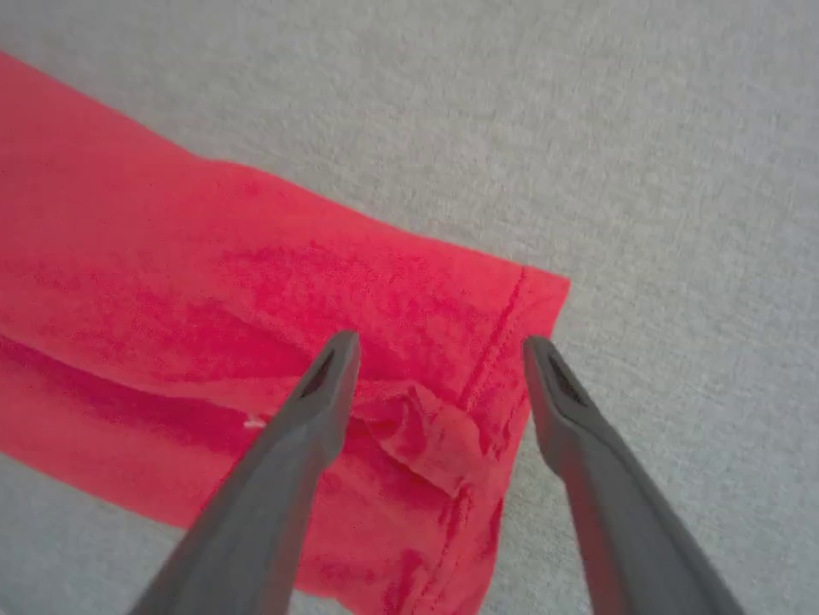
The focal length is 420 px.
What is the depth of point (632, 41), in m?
0.184
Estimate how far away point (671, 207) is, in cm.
16.7
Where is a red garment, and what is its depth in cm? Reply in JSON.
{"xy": [122, 283], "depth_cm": 15.3}
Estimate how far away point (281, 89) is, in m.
0.175
